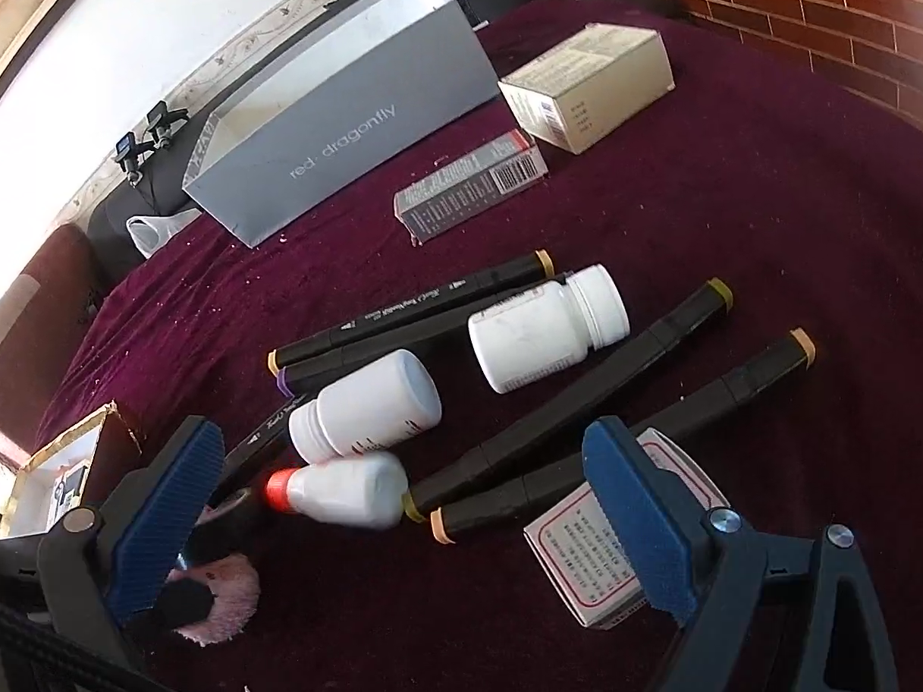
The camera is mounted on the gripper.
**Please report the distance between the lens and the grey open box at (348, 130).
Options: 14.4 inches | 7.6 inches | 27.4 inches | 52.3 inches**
14.4 inches

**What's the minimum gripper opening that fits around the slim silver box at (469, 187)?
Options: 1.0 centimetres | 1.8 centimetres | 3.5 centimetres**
3.5 centimetres

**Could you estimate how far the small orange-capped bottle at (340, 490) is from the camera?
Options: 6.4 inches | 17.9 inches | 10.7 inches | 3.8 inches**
6.4 inches

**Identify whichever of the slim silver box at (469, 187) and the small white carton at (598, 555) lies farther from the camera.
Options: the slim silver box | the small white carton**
the slim silver box

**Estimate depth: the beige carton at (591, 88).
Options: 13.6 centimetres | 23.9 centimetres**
23.9 centimetres

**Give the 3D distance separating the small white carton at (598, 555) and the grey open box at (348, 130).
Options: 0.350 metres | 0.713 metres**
0.350 metres

